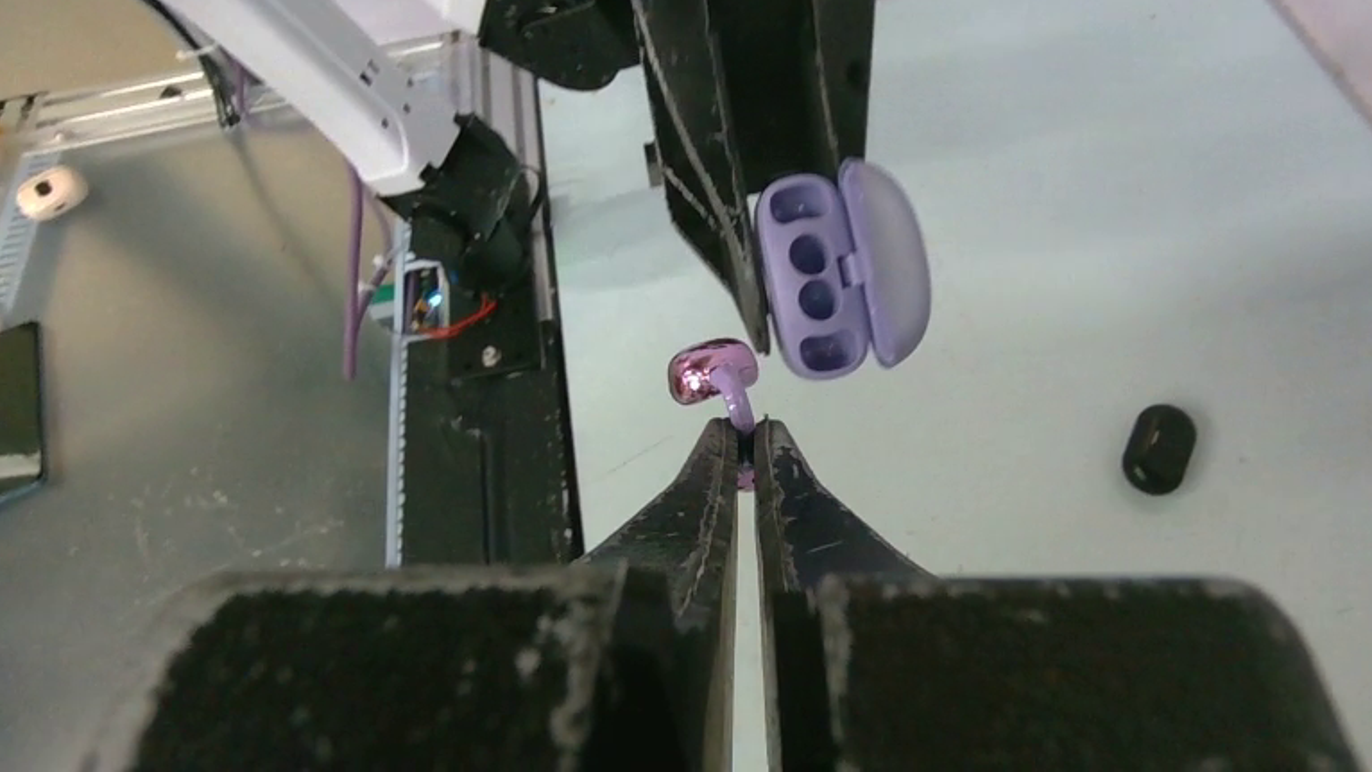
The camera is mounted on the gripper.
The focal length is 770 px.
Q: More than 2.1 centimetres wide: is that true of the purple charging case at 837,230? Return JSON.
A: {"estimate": true}
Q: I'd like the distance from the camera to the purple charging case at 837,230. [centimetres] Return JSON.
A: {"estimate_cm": 23.1}
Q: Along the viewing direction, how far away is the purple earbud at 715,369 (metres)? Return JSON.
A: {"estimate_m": 0.146}
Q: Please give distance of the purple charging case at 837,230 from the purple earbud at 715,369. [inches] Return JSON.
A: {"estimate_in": 3.9}
